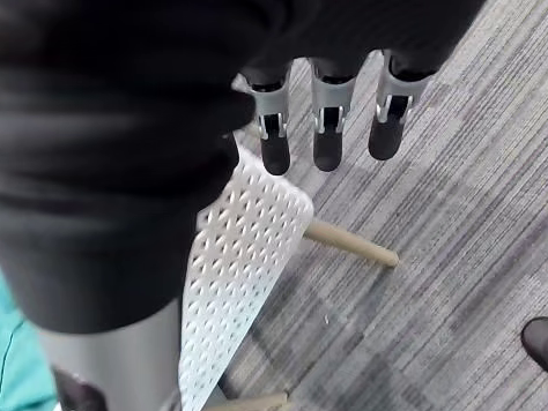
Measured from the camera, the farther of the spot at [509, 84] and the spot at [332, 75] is the spot at [509, 84].
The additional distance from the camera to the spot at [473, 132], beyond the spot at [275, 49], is 0.50 m.
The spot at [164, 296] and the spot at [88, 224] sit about 0.02 m from each other.
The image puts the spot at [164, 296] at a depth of 0.07 m.
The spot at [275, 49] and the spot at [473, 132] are 0.59 m apart.
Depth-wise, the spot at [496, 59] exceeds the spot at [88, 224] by 0.53 m.
